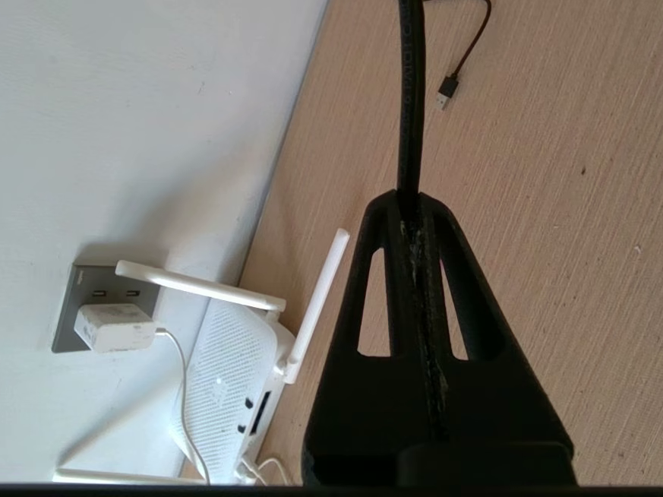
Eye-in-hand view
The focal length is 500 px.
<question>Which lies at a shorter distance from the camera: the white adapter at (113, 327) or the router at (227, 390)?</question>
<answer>the white adapter</answer>
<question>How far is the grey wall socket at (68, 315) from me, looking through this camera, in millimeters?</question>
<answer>439 mm</answer>
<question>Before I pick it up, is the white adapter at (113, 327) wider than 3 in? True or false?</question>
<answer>false</answer>
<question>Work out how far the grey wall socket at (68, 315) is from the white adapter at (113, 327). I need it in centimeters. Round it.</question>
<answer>4 cm</answer>
